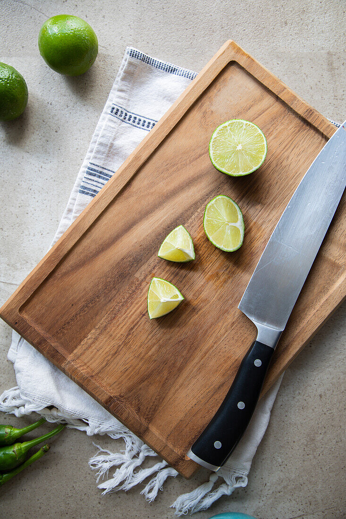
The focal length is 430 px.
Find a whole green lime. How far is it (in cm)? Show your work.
Location: (68, 45)
Edges: (47, 20), (88, 69)
Size in the image = sqrt((88 - 47)**2 + (69 - 20)**2) = 64 px
Physical size ~ 5.8 cm
Depth = focal length * physical size / size in the image = 430 * 5.8 / 64 = 39.0 cm
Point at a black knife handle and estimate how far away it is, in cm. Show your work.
Location: (234, 409)
Edges: (205, 465), (266, 346)
Size in the image = sqrt((266 - 205)**2 + (465 - 346)**2) = 134 px
Physical size ~ 11.3 cm
Depth = focal length * physical size / size in the image = 430 * 11.3 / 134 = 36.3 cm
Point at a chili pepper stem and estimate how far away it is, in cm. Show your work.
Location: (42, 437)
Edges: (22, 447), (65, 425)
Size in the image = sqrt((65 - 22)**2 + (447 - 425)**2) = 48 px
Physical size ~ 4.6 cm
Depth = focal length * physical size / size in the image = 430 * 4.6 / 48 = 41.2 cm
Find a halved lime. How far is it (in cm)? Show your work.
Location: (237, 147)
Edges: (210, 158), (265, 137)
Size in the image = sqrt((265 - 210)**2 + (158 - 137)**2) = 59 px
Physical size ~ 5.0 cm
Depth = focal length * physical size / size in the image = 430 * 5.0 / 59 = 36.4 cm
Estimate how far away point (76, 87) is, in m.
0.437
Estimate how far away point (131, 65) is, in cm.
41.7
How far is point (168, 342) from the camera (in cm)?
37.9
